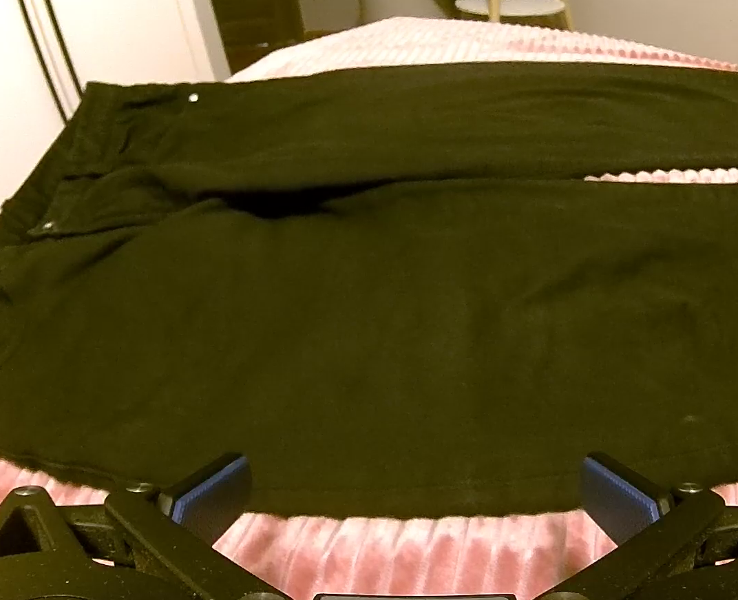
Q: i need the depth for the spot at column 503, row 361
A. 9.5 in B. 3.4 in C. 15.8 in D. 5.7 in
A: A.
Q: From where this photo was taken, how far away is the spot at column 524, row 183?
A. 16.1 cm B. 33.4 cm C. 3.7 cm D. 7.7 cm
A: B.
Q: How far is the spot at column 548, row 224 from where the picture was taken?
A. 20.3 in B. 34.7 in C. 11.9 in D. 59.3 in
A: C.
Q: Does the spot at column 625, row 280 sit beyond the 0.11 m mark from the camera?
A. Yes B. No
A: A.
